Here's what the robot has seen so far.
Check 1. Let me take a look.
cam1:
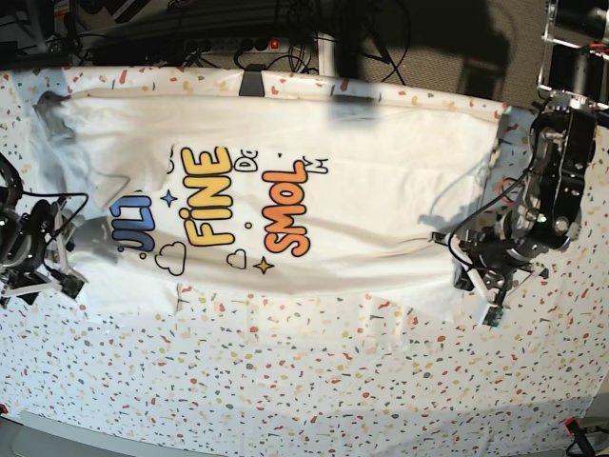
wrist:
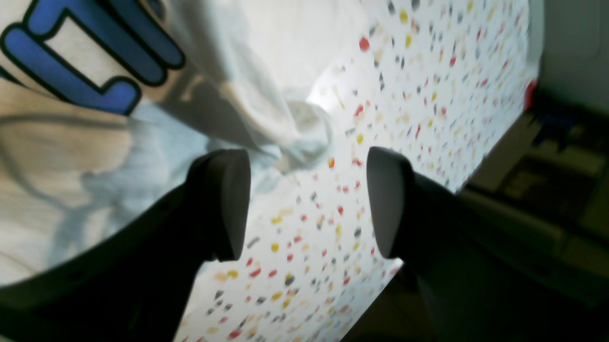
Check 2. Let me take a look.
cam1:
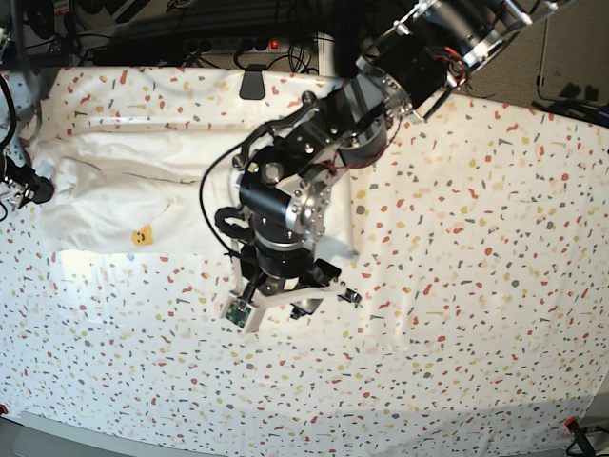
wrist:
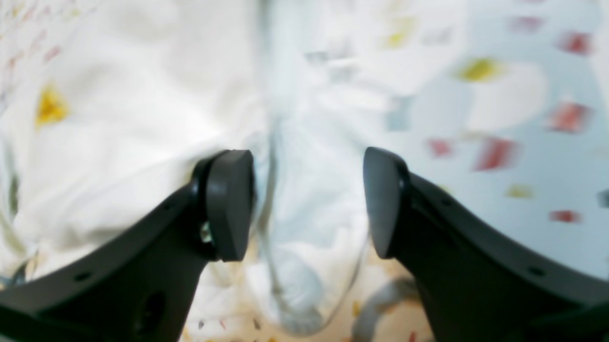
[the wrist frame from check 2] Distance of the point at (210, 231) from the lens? 3.3 inches
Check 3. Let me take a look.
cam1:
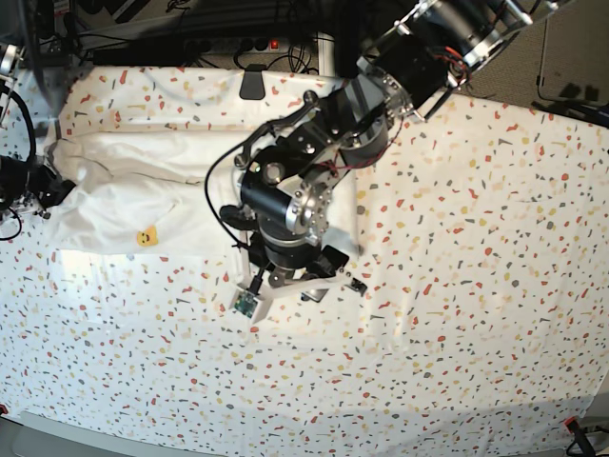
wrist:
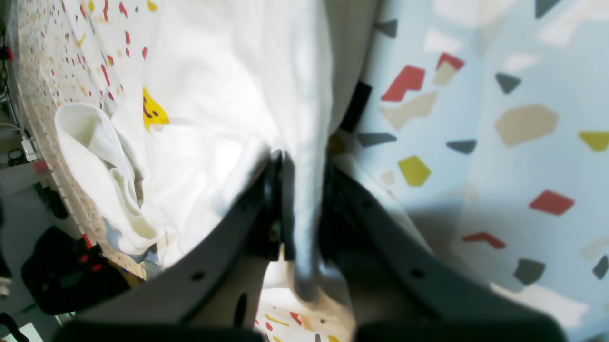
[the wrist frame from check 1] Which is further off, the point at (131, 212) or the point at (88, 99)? the point at (131, 212)
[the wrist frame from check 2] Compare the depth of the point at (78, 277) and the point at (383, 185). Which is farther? the point at (383, 185)
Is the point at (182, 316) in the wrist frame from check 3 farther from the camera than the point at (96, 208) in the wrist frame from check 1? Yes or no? no
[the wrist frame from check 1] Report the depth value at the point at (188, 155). 7.7 inches
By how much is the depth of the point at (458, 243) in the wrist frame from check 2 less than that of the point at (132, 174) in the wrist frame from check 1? 4.6 inches
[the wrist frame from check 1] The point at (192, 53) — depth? 6.5 inches
